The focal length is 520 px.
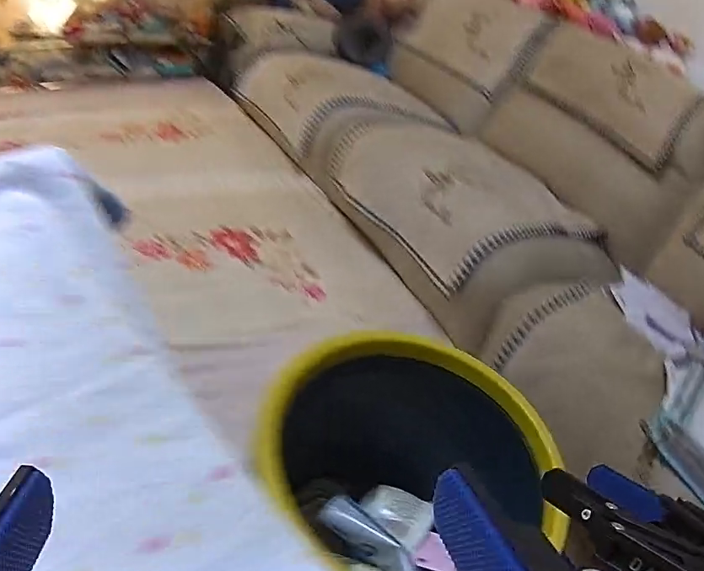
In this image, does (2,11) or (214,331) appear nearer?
(214,331)

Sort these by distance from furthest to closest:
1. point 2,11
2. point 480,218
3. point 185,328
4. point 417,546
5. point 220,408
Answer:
1. point 2,11
2. point 480,218
3. point 185,328
4. point 220,408
5. point 417,546

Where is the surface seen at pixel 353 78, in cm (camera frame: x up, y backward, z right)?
(73.9, -176.4, 3.2)

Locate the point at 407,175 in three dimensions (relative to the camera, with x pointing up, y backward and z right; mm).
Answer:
(279, -1301, 147)

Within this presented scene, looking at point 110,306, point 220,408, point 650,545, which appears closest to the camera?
point 650,545

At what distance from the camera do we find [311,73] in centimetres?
172.9

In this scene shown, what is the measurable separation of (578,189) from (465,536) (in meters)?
1.551

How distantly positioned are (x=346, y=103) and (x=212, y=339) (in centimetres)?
93.3

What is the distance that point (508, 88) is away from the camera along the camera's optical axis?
1699 mm

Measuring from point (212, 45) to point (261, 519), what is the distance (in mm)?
2535

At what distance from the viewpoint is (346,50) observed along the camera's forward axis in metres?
2.032

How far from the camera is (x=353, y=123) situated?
150.7cm

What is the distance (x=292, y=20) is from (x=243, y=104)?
0.426m

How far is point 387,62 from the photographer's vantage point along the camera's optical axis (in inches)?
83.35

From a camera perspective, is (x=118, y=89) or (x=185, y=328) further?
(x=118, y=89)

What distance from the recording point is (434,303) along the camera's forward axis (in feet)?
3.990

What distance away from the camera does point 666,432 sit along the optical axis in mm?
732

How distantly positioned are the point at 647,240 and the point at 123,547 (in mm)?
1486

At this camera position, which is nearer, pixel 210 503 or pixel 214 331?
pixel 210 503

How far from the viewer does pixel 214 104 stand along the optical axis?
2.066 metres

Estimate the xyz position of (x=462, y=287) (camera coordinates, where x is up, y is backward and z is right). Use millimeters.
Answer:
(-2, -1121, 243)

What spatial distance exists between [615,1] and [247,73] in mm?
1465

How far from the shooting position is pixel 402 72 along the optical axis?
204.9 centimetres
